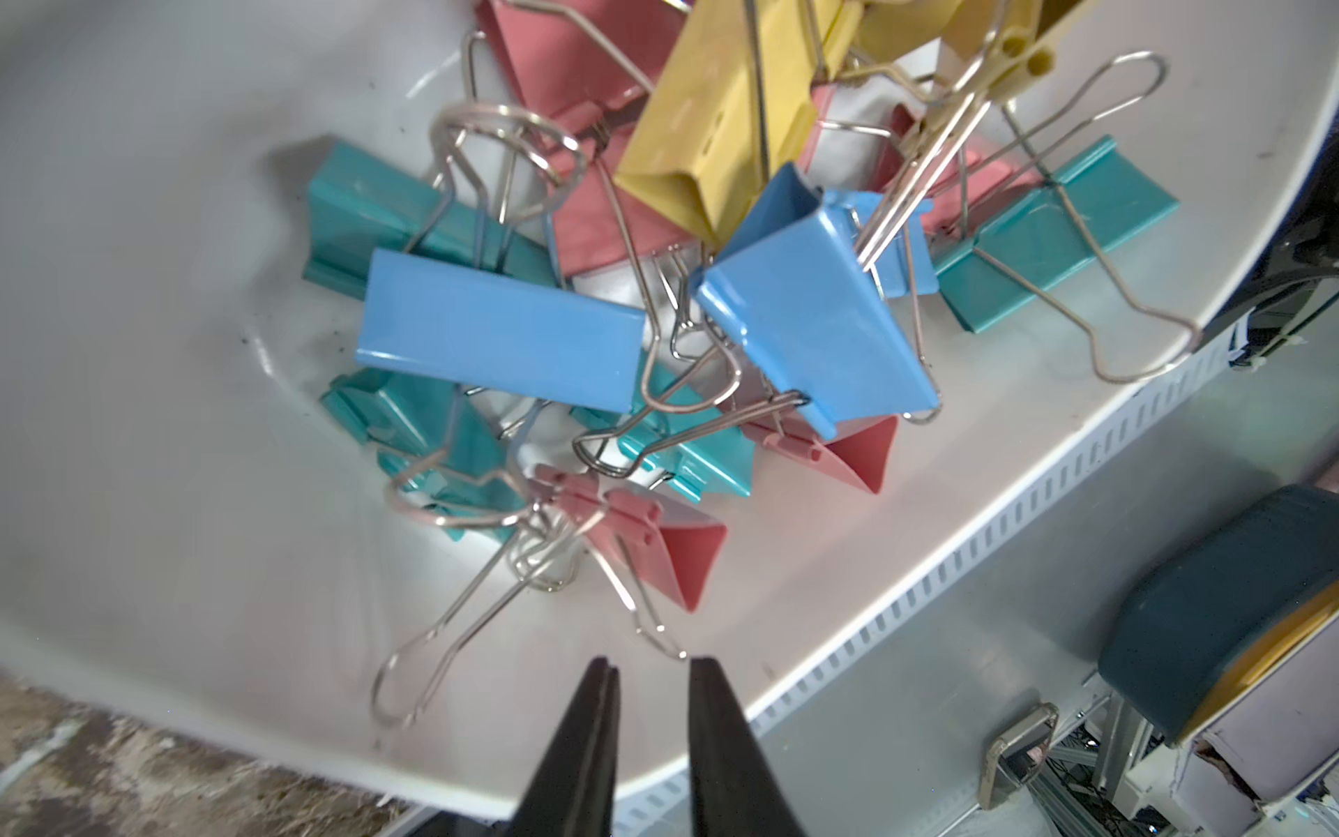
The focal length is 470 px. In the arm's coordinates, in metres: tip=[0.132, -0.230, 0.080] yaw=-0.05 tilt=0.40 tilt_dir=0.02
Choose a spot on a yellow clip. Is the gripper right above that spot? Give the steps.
Yellow clip: at (690, 169)
Spot straight below the gripper: (573, 495)
Gap right in the picture ~ 0.012 m
Gap up in the picture ~ 0.088 m
Picture right, in the arm's axes = (cos(yaw), sin(yaw)) = (cos(-0.05), sin(-0.05)) = (0.999, -0.050)
Picture up, in the arm's axes = (-sin(yaw), cos(yaw)) = (0.050, 0.999)
Move = gap right * picture right + gap up * picture up = 0.012 * (0.999, -0.050) + 0.088 * (0.050, 0.999) = (0.016, 0.087) m
New position = tip + move = (0.132, -0.230) + (0.016, 0.087) = (0.148, -0.143) m
Length of the move = sqrt(0.016**2 + 0.087**2) = 0.088 m
Lined up (within 0.02 m)? 0.088 >= 0.02, so no
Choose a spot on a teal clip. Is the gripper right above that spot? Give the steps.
Teal clip: at (369, 204)
Spot straight below the gripper: (573, 495)
Gap right in the picture ~ -0.036 m
Gap up in the picture ~ 0.083 m
Picture right, in the arm's axes = (cos(yaw), sin(yaw)) = (cos(-0.05), sin(-0.05)) = (0.999, -0.050)
Picture up, in the arm's axes = (-sin(yaw), cos(yaw)) = (0.050, 0.999)
Move = gap right * picture right + gap up * picture up = -0.036 * (0.999, -0.050) + 0.083 * (0.050, 0.999) = (-0.032, 0.085) m
New position = tip + move = (0.132, -0.230) + (-0.032, 0.085) = (0.100, -0.145) m
Length of the move = sqrt((-0.032)**2 + 0.085**2) = 0.091 m
Lined up (within 0.02 m)? 0.091 >= 0.02, so no
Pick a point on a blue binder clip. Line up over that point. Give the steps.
Blue binder clip: at (788, 291)
Spot straight below the gripper: (573, 495)
Gap right in the picture ~ 0.025 m
Gap up in the picture ~ 0.071 m
Picture right, in the arm's axes = (cos(yaw), sin(yaw)) = (cos(-0.05), sin(-0.05)) = (0.999, -0.050)
Picture up, in the arm's axes = (-sin(yaw), cos(yaw)) = (0.050, 0.999)
Move = gap right * picture right + gap up * picture up = 0.025 * (0.999, -0.050) + 0.071 * (0.050, 0.999) = (0.029, 0.070) m
New position = tip + move = (0.132, -0.230) + (0.029, 0.070) = (0.161, -0.160) m
Length of the move = sqrt(0.029**2 + 0.070**2) = 0.076 m
Lined up to begin with (within 0.02 m)? 0.076 >= 0.02, so no
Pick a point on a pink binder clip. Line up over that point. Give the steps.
Pink binder clip: at (569, 82)
Spot straight below the gripper: (573, 495)
Gap right in the picture ~ 0.002 m
Gap up in the picture ~ 0.103 m
Picture right, in the arm's axes = (cos(yaw), sin(yaw)) = (cos(-0.05), sin(-0.05)) = (0.999, -0.050)
Picture up, in the arm's axes = (-sin(yaw), cos(yaw)) = (0.050, 0.999)
Move = gap right * picture right + gap up * picture up = 0.002 * (0.999, -0.050) + 0.103 * (0.050, 0.999) = (0.007, 0.103) m
New position = tip + move = (0.132, -0.230) + (0.007, 0.103) = (0.139, -0.127) m
Length of the move = sqrt(0.007**2 + 0.103**2) = 0.103 m
Lined up to begin with (within 0.02 m)? 0.103 >= 0.02, so no
